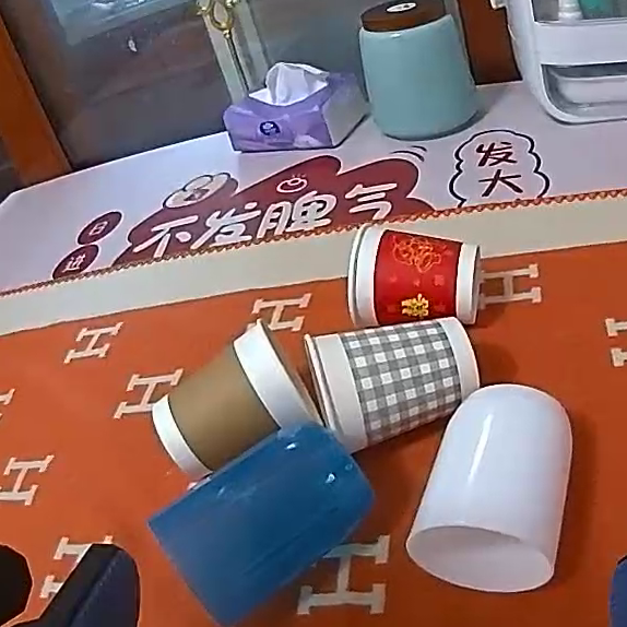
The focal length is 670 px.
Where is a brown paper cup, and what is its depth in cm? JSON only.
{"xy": [245, 394], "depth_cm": 37.8}
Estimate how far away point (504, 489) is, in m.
0.29
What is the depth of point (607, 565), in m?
0.31
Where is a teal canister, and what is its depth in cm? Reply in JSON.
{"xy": [421, 89], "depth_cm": 65.1}
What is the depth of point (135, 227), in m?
0.71
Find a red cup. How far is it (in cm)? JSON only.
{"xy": [402, 276], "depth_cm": 43.0}
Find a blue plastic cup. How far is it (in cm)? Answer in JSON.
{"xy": [293, 498], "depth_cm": 32.8}
